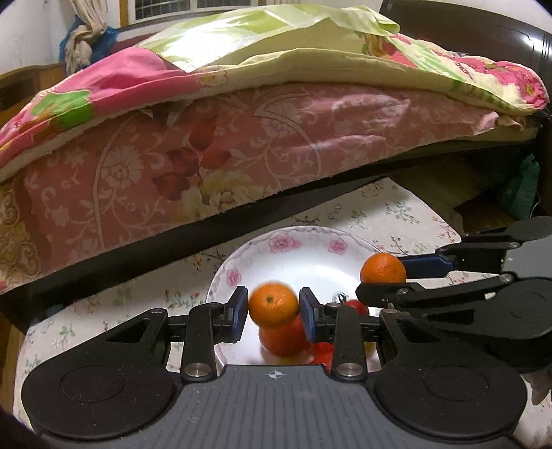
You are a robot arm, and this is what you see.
Depth check: which is nearer the camera, the orange-red fruit at <283, 340> or the surface at <459, 239>? -> the orange-red fruit at <283, 340>
Please report the distance between the lens and the pink floral cover at <207, 166>. (Unit: cm) Round it. -> around 24 centimeters
does the surface at <474, 179> sit closer to the lens than the green-pink quilt at <276, 38> does -> no
Is the distance from the camera to the surface at <274, 170> greater than the distance to the surface at <393, 342>? -> yes
whats closer to the camera the surface at <191, 151> or the surface at <196, 79> -> the surface at <196, 79>
